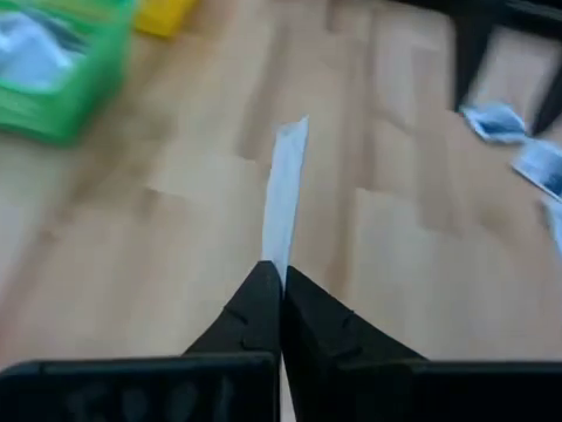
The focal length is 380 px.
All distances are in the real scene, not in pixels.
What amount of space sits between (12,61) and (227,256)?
181 millimetres

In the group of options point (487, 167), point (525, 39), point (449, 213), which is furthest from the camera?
point (525, 39)

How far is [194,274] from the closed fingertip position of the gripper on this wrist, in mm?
109

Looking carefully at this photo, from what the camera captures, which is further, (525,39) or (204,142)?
(525,39)

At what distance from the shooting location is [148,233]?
0.215 meters

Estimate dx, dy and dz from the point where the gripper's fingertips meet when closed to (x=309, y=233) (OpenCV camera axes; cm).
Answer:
(1.7, -0.6, 12.7)

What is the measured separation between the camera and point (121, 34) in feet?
0.782

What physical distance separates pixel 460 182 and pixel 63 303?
0.271 metres

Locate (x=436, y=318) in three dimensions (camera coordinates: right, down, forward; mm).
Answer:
(87, 60, 221)

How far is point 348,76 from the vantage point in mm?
335

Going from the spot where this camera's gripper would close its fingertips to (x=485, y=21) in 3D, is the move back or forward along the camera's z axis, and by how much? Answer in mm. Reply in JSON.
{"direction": "forward", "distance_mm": 32}

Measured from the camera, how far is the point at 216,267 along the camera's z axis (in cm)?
21.2

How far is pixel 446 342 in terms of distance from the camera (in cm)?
21.4

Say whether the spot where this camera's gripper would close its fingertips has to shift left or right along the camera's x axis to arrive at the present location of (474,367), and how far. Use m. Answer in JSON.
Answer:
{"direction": "right", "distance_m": 0.018}

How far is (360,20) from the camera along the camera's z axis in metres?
0.392

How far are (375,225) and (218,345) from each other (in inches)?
7.96

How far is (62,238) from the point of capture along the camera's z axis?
202 millimetres

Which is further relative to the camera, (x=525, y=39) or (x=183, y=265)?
(x=525, y=39)

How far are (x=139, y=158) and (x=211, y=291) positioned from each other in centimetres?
10.4

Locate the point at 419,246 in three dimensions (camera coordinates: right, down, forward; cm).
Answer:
(8.7, 2.3, 24.8)

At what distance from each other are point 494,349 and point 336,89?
218 millimetres

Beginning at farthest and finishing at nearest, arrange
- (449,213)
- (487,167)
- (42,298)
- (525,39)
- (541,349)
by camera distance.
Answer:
(525,39)
(487,167)
(449,213)
(541,349)
(42,298)

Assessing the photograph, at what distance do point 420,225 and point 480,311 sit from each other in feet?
0.201

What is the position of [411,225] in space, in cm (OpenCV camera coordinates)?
(8.5, 1.0, 25.6)

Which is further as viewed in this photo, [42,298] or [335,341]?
[42,298]

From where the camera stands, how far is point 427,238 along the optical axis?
253mm

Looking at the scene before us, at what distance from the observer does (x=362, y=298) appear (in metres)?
0.219
